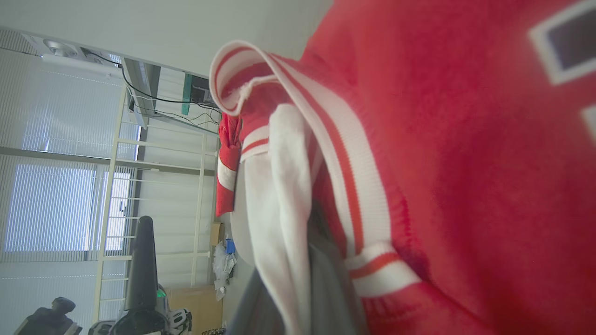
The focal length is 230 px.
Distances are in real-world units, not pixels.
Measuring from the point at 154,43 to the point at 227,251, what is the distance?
1.432 meters

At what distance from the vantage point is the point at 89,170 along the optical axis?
2.036 m

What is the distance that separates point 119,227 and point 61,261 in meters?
0.530

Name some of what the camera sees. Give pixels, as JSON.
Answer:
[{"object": "white fabric", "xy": [279, 195]}, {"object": "red cloth", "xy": [465, 163]}]

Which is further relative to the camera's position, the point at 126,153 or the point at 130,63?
the point at 126,153

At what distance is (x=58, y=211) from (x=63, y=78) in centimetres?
117.4

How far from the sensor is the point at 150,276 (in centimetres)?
19.5

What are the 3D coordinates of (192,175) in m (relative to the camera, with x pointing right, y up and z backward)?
(-1.112, 0.123, -2.419)

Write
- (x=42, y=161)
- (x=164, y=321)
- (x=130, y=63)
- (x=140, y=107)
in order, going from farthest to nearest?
(x=42, y=161) → (x=140, y=107) → (x=130, y=63) → (x=164, y=321)

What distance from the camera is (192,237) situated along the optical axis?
240.2cm

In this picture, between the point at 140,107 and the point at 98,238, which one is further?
the point at 98,238

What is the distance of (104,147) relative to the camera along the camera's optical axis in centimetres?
208.8

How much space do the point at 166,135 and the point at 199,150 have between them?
0.332m

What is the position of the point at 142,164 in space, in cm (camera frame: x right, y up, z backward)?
(-151.3, 22.3, -222.7)

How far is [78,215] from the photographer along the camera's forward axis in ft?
6.585

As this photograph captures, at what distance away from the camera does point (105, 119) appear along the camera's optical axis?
6.864 ft

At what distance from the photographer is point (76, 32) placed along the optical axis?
77.5 cm

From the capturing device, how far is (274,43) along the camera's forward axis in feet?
0.895
